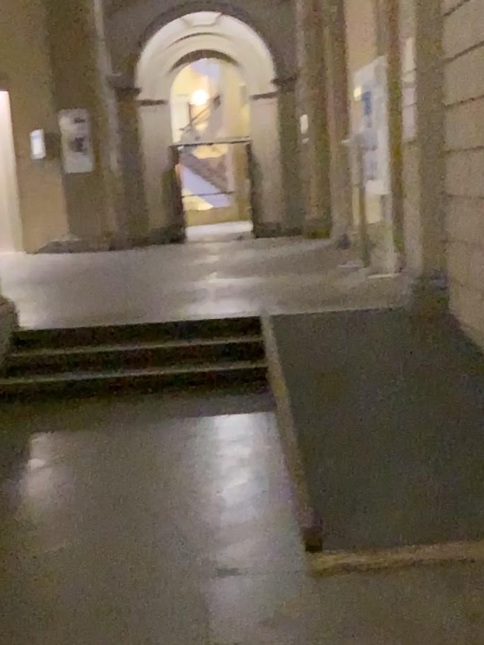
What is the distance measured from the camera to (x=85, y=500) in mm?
4959

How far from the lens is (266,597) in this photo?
3.75 m

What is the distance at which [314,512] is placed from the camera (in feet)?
14.2

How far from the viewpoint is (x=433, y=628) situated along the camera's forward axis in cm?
339
